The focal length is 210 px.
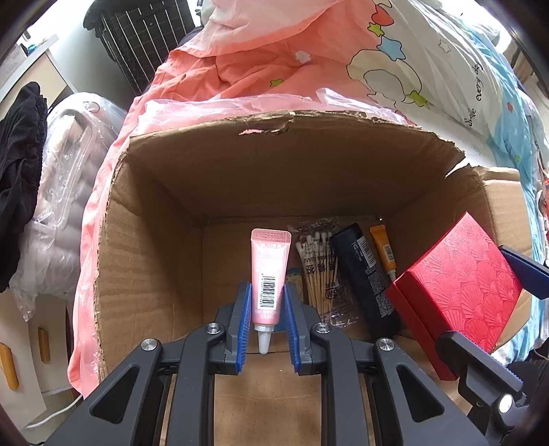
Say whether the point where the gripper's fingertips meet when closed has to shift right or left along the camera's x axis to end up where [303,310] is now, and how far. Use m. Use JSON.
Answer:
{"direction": "right", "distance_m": 0.018}

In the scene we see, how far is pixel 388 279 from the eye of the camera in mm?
219

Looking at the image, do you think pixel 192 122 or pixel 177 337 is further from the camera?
pixel 192 122

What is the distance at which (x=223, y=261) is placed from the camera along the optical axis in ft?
0.736

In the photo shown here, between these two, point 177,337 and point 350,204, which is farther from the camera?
point 350,204

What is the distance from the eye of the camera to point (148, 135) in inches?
3.68

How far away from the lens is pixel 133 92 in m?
0.552

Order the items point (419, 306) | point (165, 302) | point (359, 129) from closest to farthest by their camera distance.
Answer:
point (419, 306) < point (359, 129) < point (165, 302)

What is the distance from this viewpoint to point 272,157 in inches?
4.99

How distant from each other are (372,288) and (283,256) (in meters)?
0.123

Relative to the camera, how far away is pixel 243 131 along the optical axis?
10.2 centimetres

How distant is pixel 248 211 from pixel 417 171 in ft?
0.542

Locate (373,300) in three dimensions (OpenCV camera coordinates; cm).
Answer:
(10.9, 6.6, 18.8)

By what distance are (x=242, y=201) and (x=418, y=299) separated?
0.516 feet

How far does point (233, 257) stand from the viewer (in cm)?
22.6

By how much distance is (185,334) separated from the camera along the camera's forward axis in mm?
166

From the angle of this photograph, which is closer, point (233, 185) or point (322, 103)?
point (233, 185)

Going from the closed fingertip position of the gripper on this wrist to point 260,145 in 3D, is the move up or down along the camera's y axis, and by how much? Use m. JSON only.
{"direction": "up", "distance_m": 0.086}

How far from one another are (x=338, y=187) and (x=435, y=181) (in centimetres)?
9.7

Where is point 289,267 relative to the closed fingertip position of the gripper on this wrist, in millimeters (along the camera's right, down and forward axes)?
(25, 0, 92)

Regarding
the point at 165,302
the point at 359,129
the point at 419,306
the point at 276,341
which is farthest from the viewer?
the point at 276,341

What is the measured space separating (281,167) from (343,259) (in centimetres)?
11.6

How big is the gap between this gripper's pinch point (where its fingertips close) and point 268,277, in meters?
0.015

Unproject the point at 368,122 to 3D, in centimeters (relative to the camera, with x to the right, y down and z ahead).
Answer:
(5.7, -6.3, 9.6)

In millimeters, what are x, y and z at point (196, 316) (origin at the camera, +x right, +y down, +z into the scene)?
(-73, 84, 199)

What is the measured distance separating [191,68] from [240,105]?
189 millimetres

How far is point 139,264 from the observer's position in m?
0.112
